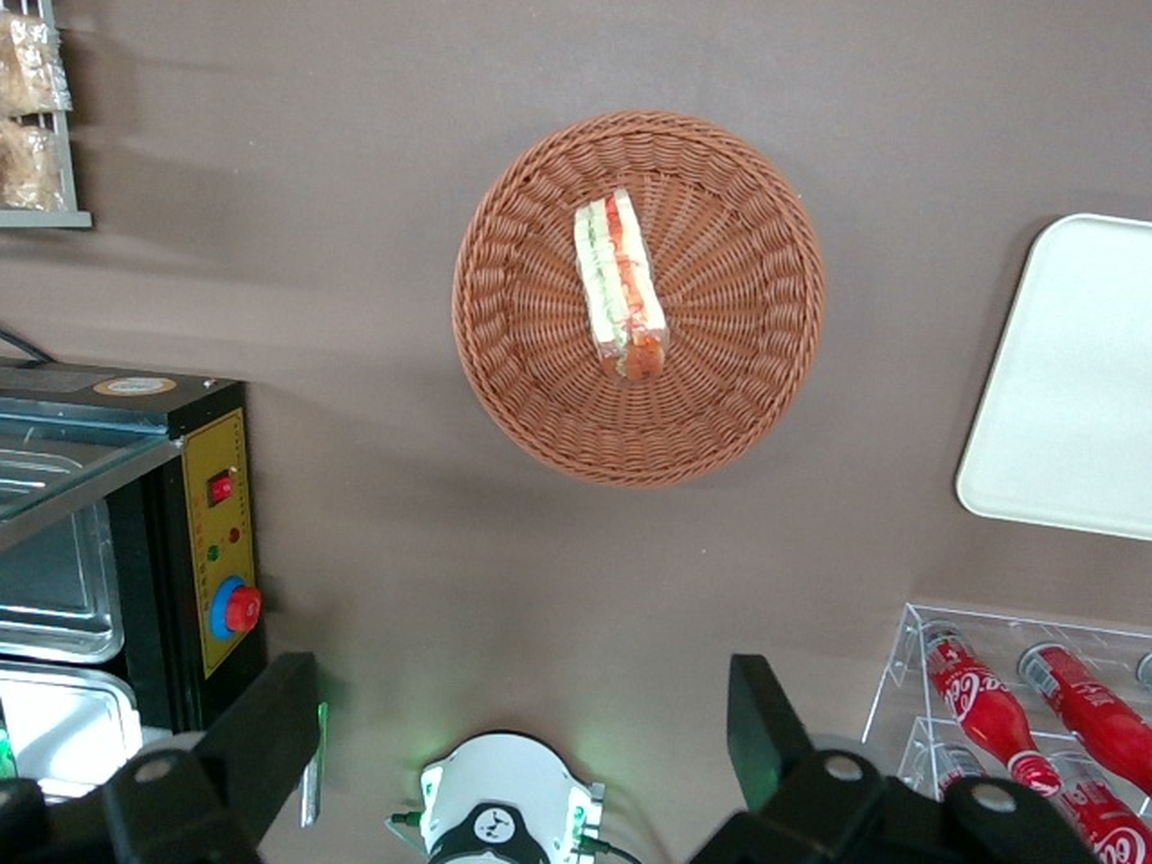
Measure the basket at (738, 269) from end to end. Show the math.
Actual size ≈ 29.0 cm
Edge pixels: (639, 112), (639, 485)
Size in pixels = 485 - 112 = 373 px
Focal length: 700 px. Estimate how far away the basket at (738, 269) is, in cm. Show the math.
Depth = focal length * actual size / size in pixels = 700 * 29.0 / 373 = 54.4 cm
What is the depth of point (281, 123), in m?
0.580
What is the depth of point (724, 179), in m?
0.542
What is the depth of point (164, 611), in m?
0.581
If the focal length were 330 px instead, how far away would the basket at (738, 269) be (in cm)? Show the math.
Depth = focal length * actual size / size in pixels = 330 * 29.0 / 373 = 25.7 cm
